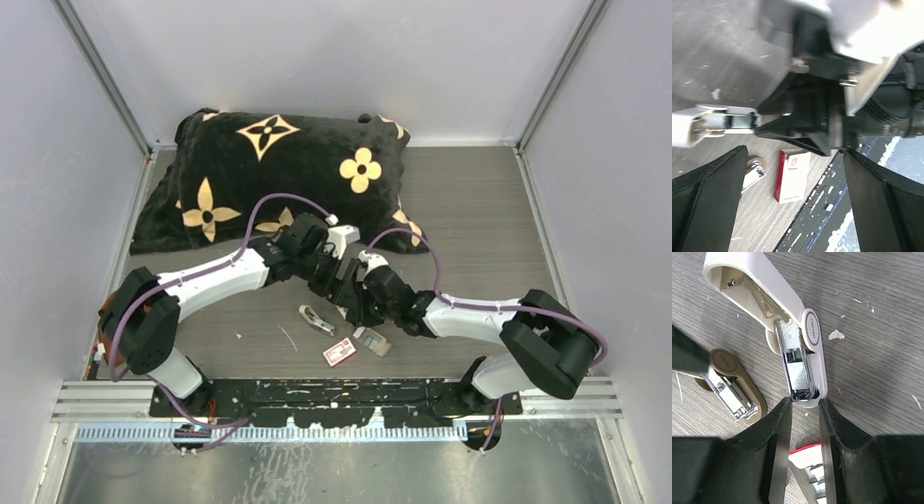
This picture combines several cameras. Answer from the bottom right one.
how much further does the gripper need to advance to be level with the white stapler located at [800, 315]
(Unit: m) 0.023
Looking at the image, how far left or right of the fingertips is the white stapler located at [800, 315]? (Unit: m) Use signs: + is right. -0.002
